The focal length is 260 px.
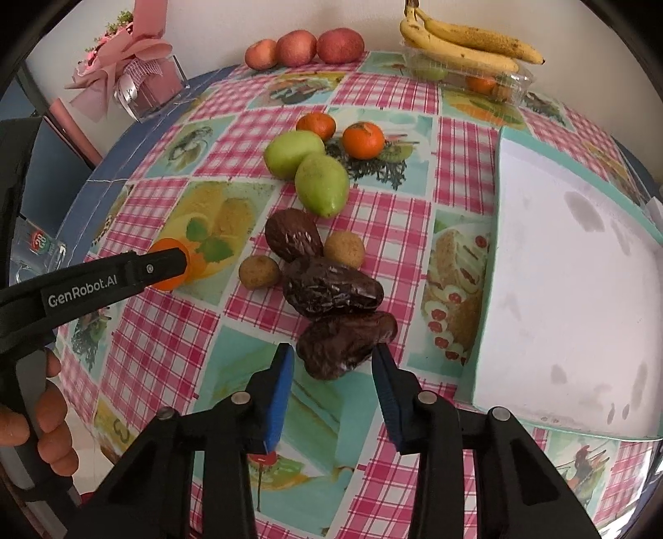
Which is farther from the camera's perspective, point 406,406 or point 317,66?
point 317,66

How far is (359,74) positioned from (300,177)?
0.865 feet

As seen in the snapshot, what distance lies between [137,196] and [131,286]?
26.9 cm

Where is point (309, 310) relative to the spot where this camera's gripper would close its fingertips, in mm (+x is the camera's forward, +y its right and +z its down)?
(4, -12, -23)

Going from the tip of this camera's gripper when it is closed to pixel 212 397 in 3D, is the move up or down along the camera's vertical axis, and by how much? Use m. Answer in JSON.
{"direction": "down", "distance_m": 0.040}

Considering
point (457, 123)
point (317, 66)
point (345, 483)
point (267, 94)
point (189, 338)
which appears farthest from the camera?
point (317, 66)

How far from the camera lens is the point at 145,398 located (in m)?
0.151

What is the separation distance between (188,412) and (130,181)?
346 mm

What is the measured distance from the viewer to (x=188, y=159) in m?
0.254

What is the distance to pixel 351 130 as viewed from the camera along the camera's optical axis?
0.182 metres

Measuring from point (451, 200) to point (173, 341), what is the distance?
0.243m

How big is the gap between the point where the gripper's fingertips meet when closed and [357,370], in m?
0.025

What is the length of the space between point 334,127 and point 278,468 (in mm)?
271

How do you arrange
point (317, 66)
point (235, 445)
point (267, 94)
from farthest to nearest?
1. point (317, 66)
2. point (267, 94)
3. point (235, 445)

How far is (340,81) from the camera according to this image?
0.869 feet

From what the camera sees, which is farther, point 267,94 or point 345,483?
point 267,94

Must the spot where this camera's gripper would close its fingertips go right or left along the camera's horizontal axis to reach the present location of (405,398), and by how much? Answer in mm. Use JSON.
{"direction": "right", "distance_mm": 24}

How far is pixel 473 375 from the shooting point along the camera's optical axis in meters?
0.105

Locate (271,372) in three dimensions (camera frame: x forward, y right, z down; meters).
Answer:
(0.090, -0.022, 0.033)

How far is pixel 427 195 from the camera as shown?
0.587ft

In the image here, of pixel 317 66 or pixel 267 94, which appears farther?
pixel 317 66

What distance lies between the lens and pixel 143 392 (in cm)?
15.3

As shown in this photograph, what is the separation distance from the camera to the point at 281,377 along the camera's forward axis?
0.296ft

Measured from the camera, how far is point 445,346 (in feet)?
0.459

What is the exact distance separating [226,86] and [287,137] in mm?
328

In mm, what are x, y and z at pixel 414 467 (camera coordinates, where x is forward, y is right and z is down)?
(115, 49, 106)

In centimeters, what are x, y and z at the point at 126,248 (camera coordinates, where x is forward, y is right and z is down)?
(21.9, -23.3, -4.2)
